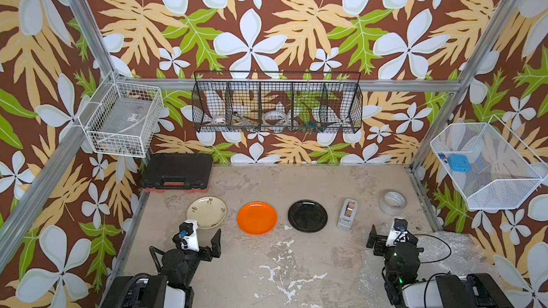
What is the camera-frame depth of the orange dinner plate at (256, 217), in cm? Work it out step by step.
Physical size ~ 16.4 cm
Edge pixels: (235, 217), (278, 217)
Size in the image = 278 - 235 = 43 px
Focal length ~ 270 px
Depth = focal length * physical size / size in the image = 270 * 16.4 / 43 = 103.0 cm
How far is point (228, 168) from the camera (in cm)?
122.9
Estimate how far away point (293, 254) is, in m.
0.96
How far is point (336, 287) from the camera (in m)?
0.89
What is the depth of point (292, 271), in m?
0.92
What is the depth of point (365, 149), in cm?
120.3
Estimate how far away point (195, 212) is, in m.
1.06
